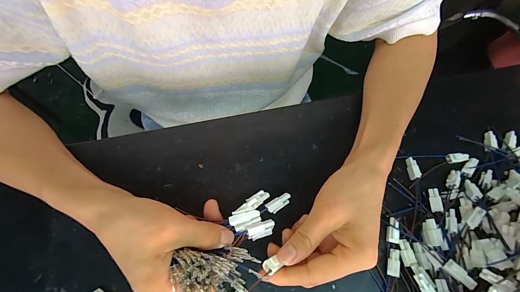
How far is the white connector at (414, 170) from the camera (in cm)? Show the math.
Edge pixels: (408, 157), (416, 179)
Actual span ~ 2.7 cm
Span in pixels = sqrt((416 - 408)**2 + (179 - 157)**2) = 23 px
Focal length ~ 260 px
Depth = focal length * actual span / span in pixels = 260 * 2.7 / 23 = 30.5 cm
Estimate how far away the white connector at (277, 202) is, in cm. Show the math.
Edge pixels: (267, 210), (290, 195)
Actual span ~ 2.6 cm
Span in pixels = sqrt((290 - 267)**2 + (210 - 195)**2) = 27 px
Depth = focal length * actual span / span in pixels = 260 * 2.6 / 27 = 25.0 cm
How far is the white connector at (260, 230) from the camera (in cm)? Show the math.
Edge pixels: (246, 234), (274, 224)
Actual span ~ 2.6 cm
Span in pixels = sqrt((274 - 246)**2 + (234 - 224)**2) = 30 px
Depth = focal length * actual span / span in pixels = 260 * 2.6 / 30 = 22.5 cm
